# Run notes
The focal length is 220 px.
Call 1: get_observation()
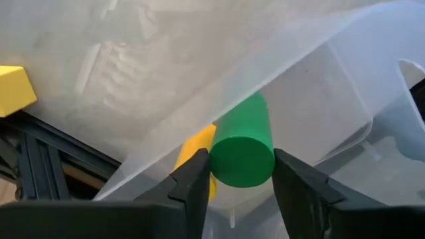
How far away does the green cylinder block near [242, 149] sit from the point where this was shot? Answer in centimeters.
~9.0 cm
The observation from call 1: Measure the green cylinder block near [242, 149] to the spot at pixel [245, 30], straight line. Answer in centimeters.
~9.6 cm
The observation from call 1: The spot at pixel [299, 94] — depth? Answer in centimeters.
~16.9 cm
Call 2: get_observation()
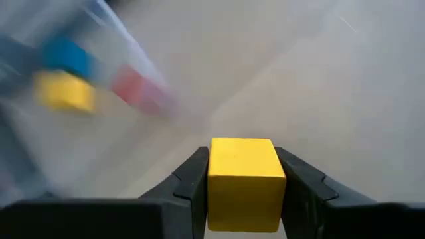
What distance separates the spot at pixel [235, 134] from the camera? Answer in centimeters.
~22.0 cm
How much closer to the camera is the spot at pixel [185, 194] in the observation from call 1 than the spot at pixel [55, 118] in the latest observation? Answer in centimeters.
18.8 cm
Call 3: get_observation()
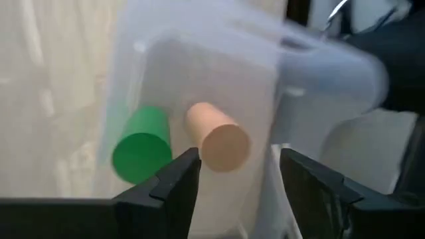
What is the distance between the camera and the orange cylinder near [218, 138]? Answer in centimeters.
~11.4 cm
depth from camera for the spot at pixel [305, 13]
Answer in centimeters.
~18.1 cm
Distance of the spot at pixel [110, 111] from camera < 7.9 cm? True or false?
false
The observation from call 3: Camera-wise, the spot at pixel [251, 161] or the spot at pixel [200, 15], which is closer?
the spot at pixel [200, 15]
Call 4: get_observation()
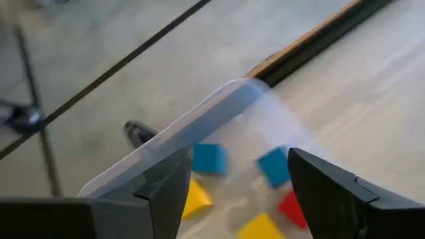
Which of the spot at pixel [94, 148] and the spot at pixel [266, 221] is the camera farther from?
the spot at pixel [94, 148]
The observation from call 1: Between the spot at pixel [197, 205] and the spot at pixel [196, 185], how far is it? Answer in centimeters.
~0.8 cm
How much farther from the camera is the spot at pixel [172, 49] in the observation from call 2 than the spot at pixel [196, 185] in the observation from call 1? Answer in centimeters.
16.7 cm
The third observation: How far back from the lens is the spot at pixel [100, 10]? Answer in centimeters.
~14.1 cm
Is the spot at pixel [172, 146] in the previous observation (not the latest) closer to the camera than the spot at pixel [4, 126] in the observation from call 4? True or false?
true
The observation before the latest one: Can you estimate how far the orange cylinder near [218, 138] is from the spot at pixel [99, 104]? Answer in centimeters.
~10.0 cm
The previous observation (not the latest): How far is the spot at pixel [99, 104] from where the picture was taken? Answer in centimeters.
~15.8 cm
